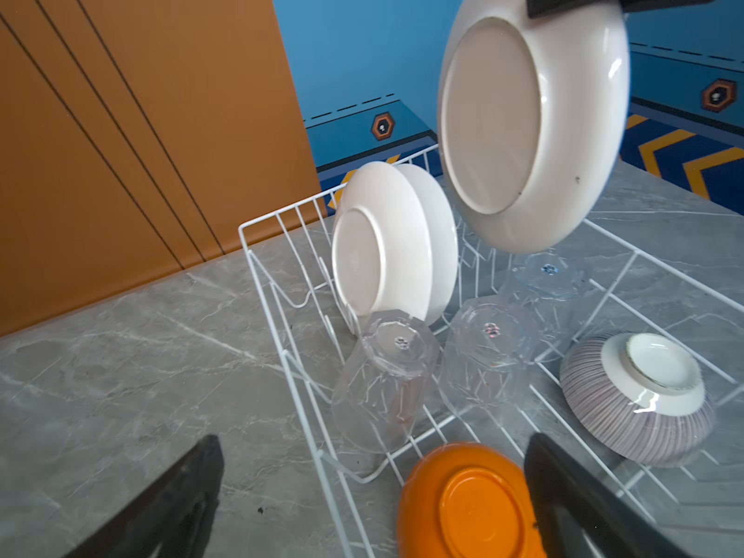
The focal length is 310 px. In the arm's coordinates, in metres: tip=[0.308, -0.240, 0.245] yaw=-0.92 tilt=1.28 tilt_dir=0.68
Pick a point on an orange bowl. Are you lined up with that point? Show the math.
Orange bowl: at (466, 506)
Going straight down, the gripper lands: below the picture
Error right in the picture ≈ 0.048 m
Error up in the picture ≈ 0.018 m
Picture right, in the arm's axes = (cos(yaw), sin(yaw)) = (cos(-0.92), sin(-0.92)) = (0.606, -0.796)
Picture up, in the arm's axes = (-sin(yaw), cos(yaw)) = (0.796, 0.606)
Move = error right × picture right + error up × picture up = 0.048 × (0.606, -0.796) + 0.018 × (0.796, 0.606) = (0.043, -0.027) m
Goal = tip + move = (0.308, -0.240) + (0.043, -0.027) = (0.351, -0.267) m
Length of the move = √(0.043² + (-0.027)²) = 0.051 m
Lined up (within 0.02 m)? 0.051 ≥ 0.02, so no
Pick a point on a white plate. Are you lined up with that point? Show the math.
White plate: at (534, 80)
Going straight down, the gripper lands: below the picture
Error right in the picture ≈ 0.106 m
Error up in the picture ≈ 0.185 m
Picture right, in the arm's axes = (cos(yaw), sin(yaw)) = (cos(-0.92), sin(-0.92)) = (0.606, -0.796)
Picture up, in the arm's axes = (-sin(yaw), cos(yaw)) = (0.796, 0.606)
Move = error right × picture right + error up × picture up = 0.106 × (0.606, -0.796) + 0.185 × (0.796, 0.606) = (0.211, 0.028) m
Goal = tip + move = (0.308, -0.240) + (0.211, 0.028) = (0.519, -0.212) m
Length of the move = √(0.211² + 0.028²) = 0.213 m
Lined up (within 0.02 m)? 0.213 ≥ 0.02, so no
